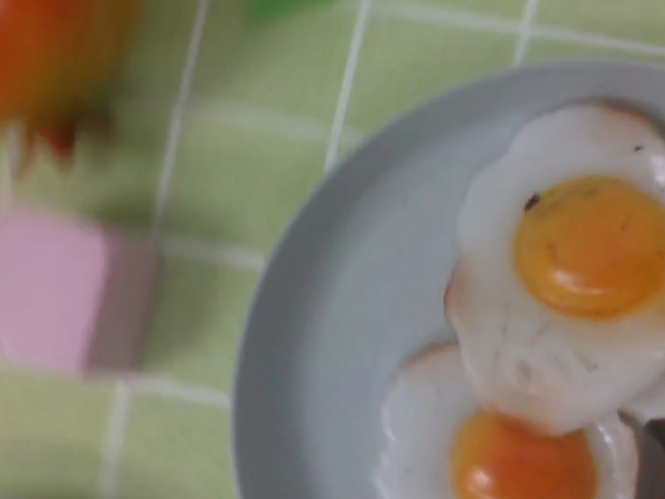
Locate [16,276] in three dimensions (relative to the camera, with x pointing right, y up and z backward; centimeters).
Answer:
(-8.8, -0.8, -23.3)

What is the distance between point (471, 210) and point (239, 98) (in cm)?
8.4

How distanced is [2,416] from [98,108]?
0.102 meters

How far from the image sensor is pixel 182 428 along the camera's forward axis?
25.3 cm

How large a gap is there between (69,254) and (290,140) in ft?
0.246

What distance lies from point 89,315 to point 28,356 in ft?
0.071

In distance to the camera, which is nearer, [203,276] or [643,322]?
[643,322]

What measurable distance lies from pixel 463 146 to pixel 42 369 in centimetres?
15.0

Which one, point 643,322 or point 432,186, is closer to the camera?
point 643,322

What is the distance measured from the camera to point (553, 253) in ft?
0.701

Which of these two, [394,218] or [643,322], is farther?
[394,218]

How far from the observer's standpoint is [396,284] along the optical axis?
0.794ft

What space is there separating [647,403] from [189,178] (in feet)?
0.504

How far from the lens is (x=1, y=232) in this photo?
0.235 meters

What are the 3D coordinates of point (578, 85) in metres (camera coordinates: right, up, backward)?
(0.070, 0.047, -0.233)

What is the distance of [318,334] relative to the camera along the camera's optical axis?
24.3 centimetres

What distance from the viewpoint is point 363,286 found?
244mm

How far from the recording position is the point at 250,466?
0.744 ft

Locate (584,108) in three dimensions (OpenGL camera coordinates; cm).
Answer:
(7.2, 4.0, -23.3)

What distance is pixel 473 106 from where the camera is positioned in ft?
0.795

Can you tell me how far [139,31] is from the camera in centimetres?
27.5
